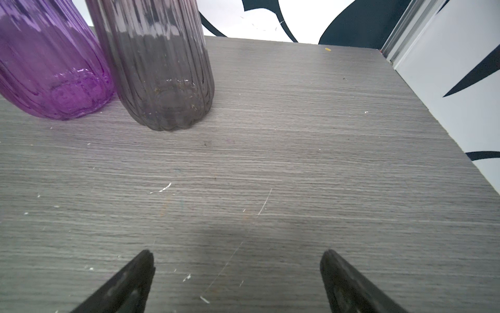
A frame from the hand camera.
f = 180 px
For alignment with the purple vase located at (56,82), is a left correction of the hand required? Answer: Yes.
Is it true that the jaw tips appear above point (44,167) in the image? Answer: No.
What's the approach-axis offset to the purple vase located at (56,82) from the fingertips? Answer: 13.1 centimetres.
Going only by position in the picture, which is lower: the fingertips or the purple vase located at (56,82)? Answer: The fingertips.
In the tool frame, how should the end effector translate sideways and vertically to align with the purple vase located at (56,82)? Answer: Left 18.1 centimetres; up 7.2 centimetres.
